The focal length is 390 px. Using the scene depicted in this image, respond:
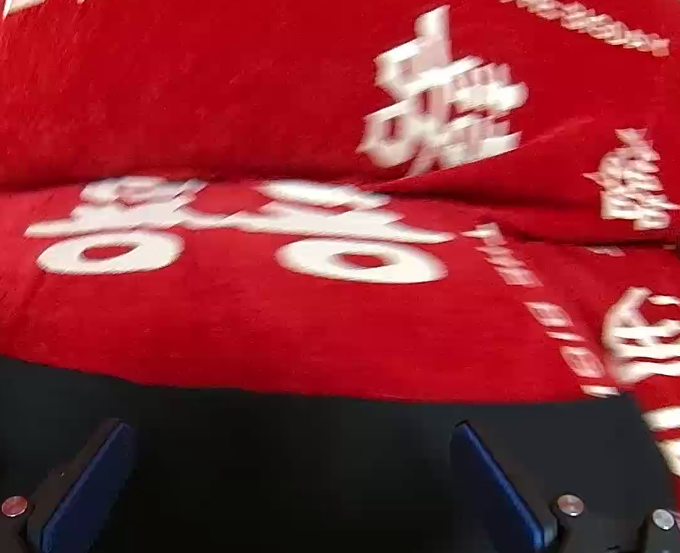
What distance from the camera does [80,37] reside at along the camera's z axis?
0.863 ft

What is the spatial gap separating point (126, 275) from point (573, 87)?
519mm

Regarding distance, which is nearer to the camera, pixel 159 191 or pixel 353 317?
pixel 353 317

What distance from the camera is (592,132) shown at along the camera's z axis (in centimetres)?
39.5

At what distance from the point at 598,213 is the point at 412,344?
0.37 metres

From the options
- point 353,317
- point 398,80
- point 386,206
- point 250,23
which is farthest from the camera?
point 386,206

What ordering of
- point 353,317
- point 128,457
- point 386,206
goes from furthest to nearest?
point 386,206 → point 353,317 → point 128,457

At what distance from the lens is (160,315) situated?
0.741 feet

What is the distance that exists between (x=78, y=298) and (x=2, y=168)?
26.3cm

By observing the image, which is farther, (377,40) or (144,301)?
(377,40)

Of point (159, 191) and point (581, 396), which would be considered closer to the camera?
point (581, 396)

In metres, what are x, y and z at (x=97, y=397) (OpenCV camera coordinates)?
(-0.112, 0.055, 0.149)

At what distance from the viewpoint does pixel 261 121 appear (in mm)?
347

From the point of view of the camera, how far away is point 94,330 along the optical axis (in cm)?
20.6

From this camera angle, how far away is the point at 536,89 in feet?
1.24

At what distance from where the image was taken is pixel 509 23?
13.27 inches

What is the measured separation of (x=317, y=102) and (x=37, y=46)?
30.1 cm

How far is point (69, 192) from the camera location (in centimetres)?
35.1

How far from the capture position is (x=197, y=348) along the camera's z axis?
8.24 inches

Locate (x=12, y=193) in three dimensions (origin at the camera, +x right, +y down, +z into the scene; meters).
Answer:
(-0.389, -0.114, 0.341)

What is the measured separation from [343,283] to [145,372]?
150 millimetres

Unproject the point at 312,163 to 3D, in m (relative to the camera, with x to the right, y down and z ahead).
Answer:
(-0.026, -0.115, 0.384)

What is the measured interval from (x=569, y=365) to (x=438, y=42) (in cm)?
32.1
